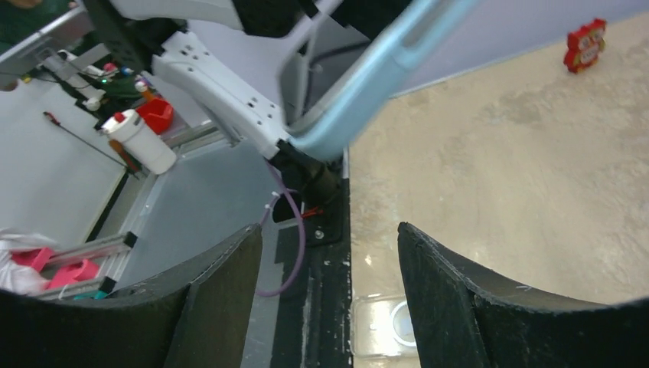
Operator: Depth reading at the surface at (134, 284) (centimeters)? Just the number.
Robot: 64.2
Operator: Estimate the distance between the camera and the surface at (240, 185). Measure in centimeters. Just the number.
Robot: 70.7
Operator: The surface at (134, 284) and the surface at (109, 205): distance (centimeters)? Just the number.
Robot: 243.2
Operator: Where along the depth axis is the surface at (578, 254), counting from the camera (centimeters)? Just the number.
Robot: 36.7
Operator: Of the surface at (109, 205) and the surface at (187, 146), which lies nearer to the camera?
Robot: surface at (187, 146)
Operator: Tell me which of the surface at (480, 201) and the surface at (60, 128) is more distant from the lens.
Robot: surface at (60, 128)
